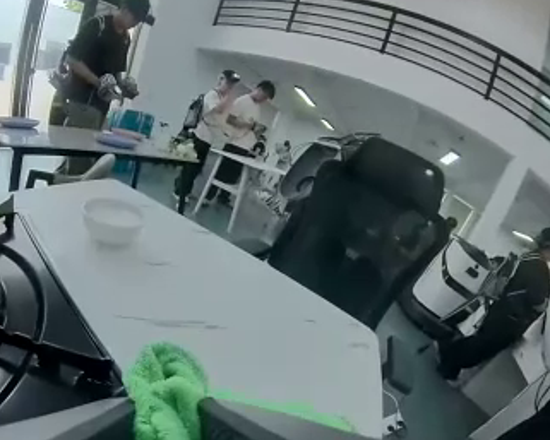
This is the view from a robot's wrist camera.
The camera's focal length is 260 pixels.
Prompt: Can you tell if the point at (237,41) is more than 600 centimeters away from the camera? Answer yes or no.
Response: No.

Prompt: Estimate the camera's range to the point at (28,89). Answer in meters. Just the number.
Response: 2.468

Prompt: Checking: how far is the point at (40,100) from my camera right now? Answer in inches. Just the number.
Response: 105.9

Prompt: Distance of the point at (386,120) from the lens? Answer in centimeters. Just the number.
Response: 482.5

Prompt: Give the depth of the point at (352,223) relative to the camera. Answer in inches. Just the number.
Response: 38.9

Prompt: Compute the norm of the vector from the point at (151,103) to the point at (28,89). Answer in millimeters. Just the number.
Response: 2129

